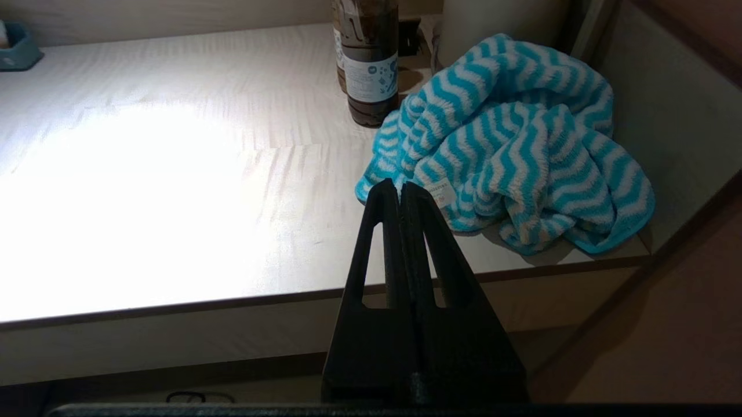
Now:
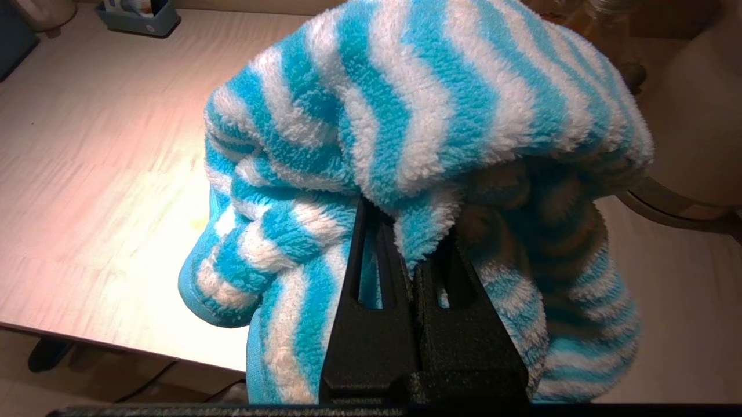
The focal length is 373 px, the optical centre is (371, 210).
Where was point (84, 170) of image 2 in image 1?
out of view
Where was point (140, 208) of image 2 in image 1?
[6, 204]
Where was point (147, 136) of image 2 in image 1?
[11, 145]
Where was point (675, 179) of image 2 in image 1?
hidden
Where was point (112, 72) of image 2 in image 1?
out of view
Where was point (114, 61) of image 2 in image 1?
out of view
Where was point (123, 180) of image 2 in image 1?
out of view
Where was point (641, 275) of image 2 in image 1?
hidden
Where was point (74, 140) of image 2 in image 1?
out of view
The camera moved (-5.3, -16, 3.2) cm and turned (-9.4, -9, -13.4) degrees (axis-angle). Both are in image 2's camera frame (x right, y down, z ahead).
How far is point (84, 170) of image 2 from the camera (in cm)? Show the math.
In image 1: out of view, so can't triangulate
Estimated depth ≈ 43.0 cm
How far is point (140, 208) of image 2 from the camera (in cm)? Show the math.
In image 1: (6, 204)
Lens distortion: small
Corrected for the turn = (6, 204) rotated by (9.4, 9, 13.4) degrees = (113, 76)
Disparity in y = 76 − 208 = -132 px
Pixels from centre = 76 − 210 = -134 px
Depth = (focal length × move down − pixels from centre × move ahead) ÷ disparity = (373 × (-16) − (-134) × 3.2) ÷ (-132) = (-5968 − (-428.8)) ÷ (-132) = -5539.2 ÷ (-132) = 42.0 cm
